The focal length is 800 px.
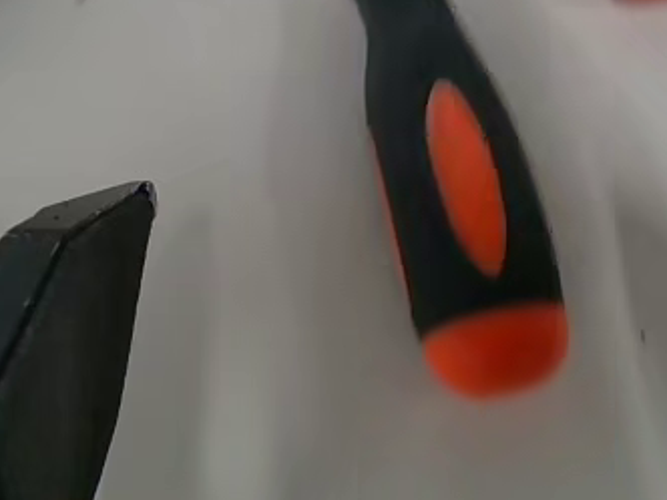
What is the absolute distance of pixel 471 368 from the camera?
11.3 cm

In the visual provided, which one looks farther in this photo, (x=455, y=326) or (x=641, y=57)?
(x=641, y=57)

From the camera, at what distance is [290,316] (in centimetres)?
12.6

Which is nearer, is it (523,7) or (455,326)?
(455,326)

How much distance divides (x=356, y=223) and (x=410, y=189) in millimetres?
14

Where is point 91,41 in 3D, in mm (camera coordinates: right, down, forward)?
(-44, -38, 141)

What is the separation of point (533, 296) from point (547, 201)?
0.082 feet

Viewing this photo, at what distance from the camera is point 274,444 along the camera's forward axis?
0.12 meters

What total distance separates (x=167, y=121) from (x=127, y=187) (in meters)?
0.04

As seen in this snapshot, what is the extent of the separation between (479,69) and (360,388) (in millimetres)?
54

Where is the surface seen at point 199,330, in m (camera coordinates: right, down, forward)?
(-0.021, 0.012, 0.126)

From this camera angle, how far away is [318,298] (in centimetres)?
12.7

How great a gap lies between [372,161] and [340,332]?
29 millimetres

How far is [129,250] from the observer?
9.6 centimetres

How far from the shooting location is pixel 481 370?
0.11 metres

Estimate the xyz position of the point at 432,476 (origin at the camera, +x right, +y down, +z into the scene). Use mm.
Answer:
(15, 33, 119)

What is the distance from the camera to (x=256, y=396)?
123mm

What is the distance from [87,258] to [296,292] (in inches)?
2.01

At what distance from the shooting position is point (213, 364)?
4.90 inches

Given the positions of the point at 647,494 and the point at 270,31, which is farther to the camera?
the point at 270,31

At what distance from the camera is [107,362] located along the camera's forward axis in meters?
0.09
